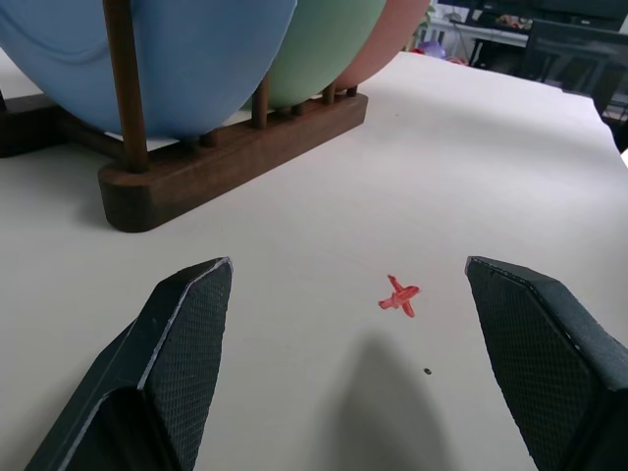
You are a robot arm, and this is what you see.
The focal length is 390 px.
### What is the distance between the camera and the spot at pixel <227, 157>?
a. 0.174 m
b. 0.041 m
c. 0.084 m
a

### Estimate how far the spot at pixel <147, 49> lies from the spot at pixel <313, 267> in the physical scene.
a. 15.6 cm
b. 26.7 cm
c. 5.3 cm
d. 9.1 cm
d

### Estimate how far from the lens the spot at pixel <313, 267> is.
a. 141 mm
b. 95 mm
a

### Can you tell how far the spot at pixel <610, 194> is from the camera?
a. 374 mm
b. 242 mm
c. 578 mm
b

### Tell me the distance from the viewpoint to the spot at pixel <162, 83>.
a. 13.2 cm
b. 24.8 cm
a

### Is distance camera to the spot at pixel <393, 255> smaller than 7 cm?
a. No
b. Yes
a

